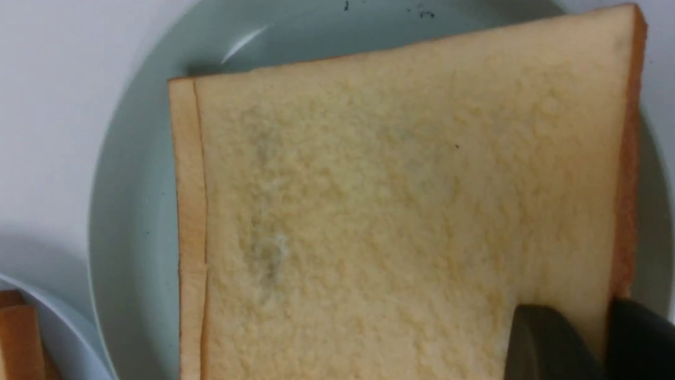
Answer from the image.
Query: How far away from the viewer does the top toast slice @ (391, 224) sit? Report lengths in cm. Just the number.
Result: 13.4
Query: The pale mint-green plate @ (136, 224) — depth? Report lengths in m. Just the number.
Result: 0.218
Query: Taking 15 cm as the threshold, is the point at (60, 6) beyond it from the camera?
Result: Yep.
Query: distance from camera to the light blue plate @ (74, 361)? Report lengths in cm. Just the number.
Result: 22.7
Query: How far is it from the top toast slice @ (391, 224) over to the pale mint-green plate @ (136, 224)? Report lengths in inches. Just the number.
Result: 4.8
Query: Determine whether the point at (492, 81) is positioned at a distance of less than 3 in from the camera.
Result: Nope.
